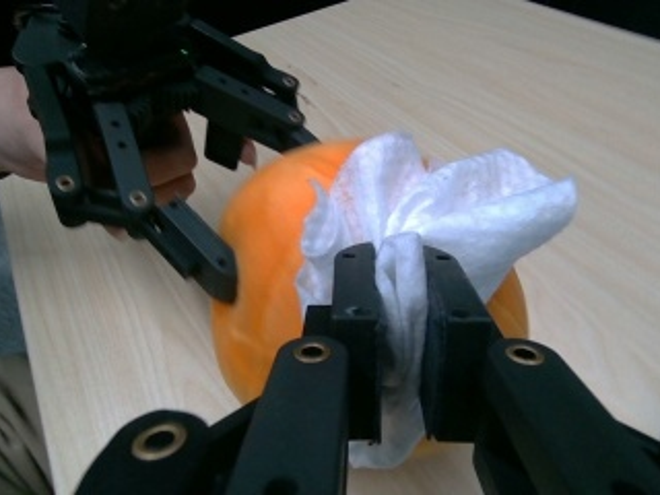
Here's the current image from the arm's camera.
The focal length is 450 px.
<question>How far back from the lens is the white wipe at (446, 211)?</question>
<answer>4.1 in</answer>
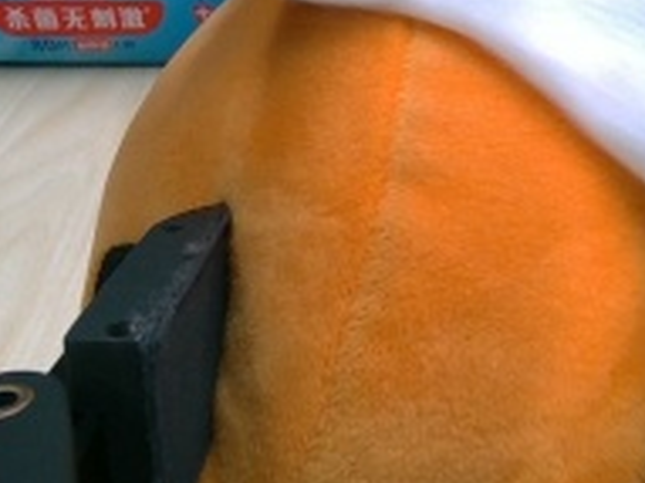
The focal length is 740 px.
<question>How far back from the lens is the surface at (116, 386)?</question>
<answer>2.5 in</answer>
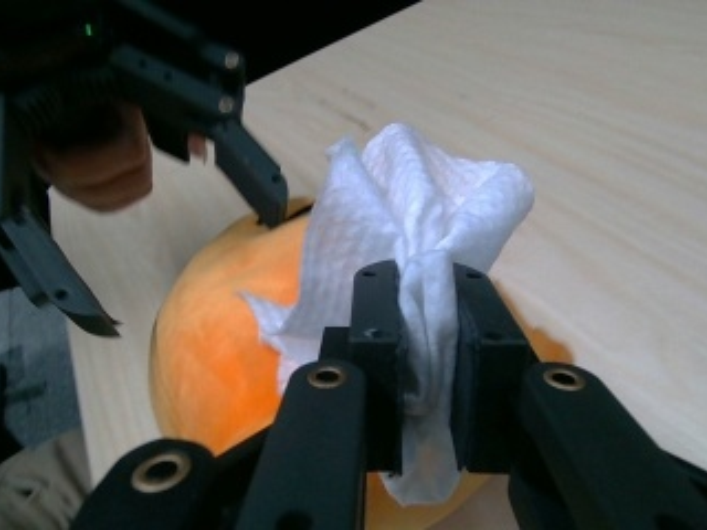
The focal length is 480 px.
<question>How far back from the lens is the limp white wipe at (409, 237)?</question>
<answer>4.1 in</answer>
